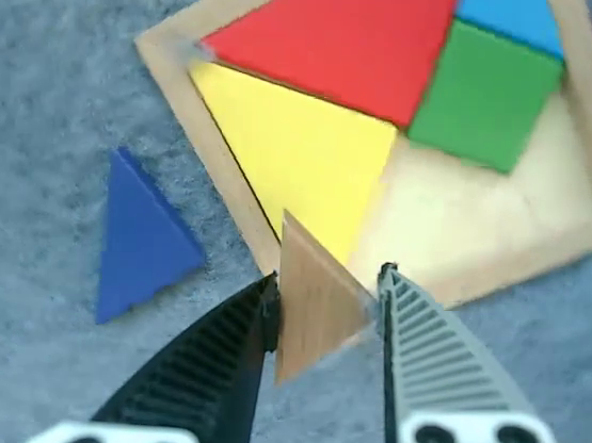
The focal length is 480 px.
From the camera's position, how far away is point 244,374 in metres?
0.10

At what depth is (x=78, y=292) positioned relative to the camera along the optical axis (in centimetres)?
17.7

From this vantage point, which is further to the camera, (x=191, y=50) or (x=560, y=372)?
(x=560, y=372)

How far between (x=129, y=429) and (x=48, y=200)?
0.379 ft

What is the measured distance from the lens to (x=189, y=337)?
10.1cm

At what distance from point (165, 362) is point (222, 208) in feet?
0.25

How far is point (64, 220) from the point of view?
0.17 meters

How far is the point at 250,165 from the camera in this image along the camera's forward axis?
0.496ft

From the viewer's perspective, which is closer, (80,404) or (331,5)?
(331,5)

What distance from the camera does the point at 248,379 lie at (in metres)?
0.10

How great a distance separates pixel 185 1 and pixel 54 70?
48 millimetres

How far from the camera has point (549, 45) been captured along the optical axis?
135mm

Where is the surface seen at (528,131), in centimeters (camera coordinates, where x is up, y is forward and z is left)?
(2.7, 14.2, -6.9)

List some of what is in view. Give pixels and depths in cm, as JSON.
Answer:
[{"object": "wood-coloured triangle", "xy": [313, 302], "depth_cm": 12.2}]

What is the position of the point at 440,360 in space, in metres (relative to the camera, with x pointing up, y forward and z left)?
(-0.026, 0.091, -0.027)

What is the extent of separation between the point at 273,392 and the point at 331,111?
109mm

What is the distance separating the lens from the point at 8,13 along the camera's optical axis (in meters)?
0.15

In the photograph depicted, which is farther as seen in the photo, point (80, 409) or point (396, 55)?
point (80, 409)
